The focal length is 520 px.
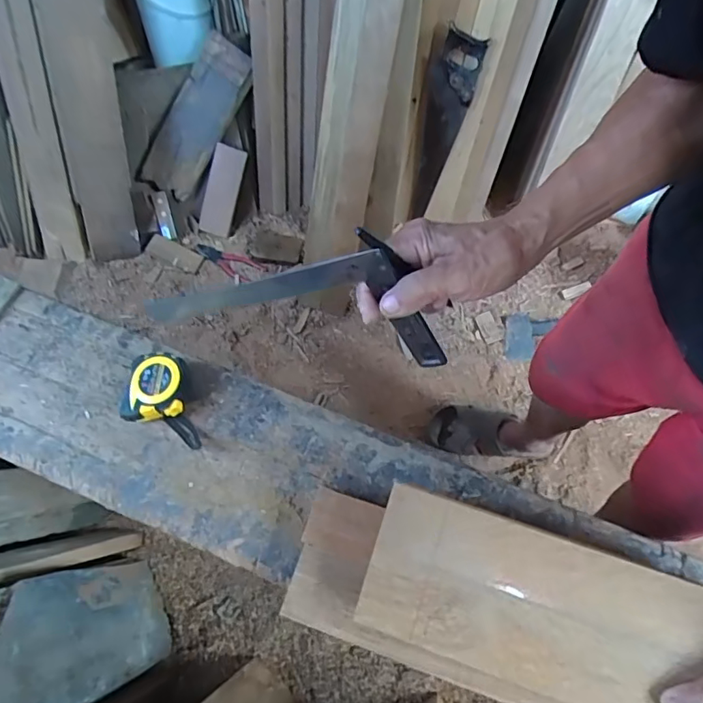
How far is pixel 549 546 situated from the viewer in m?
0.43

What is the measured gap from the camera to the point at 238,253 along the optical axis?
133.6 cm

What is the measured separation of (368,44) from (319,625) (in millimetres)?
1007

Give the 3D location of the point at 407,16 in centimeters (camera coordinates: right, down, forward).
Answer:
(11.0, -65.3, 101.1)

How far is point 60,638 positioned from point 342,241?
0.87m

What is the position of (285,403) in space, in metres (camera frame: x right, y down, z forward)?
(-0.073, 0.059, 0.578)

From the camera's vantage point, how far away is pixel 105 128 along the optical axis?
113.6 centimetres

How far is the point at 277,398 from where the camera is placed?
1.908 ft

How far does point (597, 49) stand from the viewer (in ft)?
3.56

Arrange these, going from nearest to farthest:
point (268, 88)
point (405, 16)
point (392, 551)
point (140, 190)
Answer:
point (392, 551) → point (405, 16) → point (268, 88) → point (140, 190)

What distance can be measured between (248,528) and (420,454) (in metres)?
0.19

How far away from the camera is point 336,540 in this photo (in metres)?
0.49

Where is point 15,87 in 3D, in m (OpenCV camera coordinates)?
(-0.665, -0.524, 1.028)

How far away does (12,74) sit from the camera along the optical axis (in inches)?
39.89

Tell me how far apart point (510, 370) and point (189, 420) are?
0.86 metres

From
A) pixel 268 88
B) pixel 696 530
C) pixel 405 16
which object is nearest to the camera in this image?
pixel 696 530

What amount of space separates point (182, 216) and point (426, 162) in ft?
2.06

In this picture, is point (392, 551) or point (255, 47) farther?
point (255, 47)

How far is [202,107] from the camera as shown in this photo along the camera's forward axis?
3.927ft

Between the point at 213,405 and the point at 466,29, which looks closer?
the point at 213,405

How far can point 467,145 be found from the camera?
48.85 inches

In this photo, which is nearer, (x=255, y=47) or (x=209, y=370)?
(x=209, y=370)

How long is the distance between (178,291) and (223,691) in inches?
33.65
